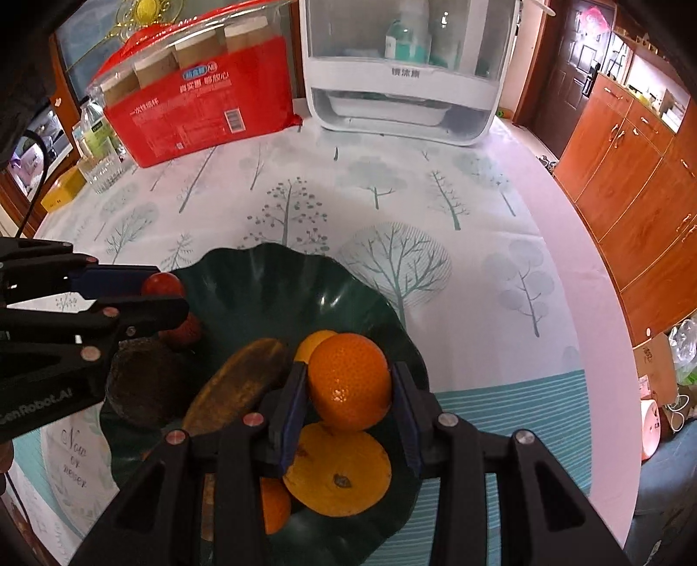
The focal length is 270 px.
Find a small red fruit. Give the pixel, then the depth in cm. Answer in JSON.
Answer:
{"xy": [164, 283], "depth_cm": 11.7}

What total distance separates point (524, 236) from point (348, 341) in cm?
23.3

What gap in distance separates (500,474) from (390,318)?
112 mm

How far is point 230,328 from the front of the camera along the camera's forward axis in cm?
17.7

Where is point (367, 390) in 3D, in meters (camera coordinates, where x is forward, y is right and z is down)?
(0.103, 0.007, 0.037)

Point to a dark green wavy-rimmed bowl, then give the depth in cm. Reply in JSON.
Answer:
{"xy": [270, 279], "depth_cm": 18.6}

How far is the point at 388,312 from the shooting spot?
0.163m

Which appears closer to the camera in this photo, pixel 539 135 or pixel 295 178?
pixel 295 178

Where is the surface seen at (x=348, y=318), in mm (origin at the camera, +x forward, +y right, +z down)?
(172, 0, 12)

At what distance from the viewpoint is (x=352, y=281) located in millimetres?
176

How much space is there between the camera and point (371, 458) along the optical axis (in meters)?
0.104

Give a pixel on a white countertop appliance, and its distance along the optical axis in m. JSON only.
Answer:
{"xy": [405, 87], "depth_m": 0.227}

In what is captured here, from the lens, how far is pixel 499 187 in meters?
0.266

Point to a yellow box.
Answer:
[61,192]

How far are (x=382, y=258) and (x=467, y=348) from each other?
0.320 ft

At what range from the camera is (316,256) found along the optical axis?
182 mm

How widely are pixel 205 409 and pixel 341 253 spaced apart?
15.5cm

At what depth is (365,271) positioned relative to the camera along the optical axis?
8.19 inches

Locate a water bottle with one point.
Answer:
(98, 144)

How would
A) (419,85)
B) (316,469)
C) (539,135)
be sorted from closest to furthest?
(316,469) < (419,85) < (539,135)

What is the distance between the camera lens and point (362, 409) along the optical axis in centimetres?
10.1

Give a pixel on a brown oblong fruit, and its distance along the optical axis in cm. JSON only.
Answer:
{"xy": [240, 383], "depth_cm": 13.0}

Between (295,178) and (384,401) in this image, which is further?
(295,178)
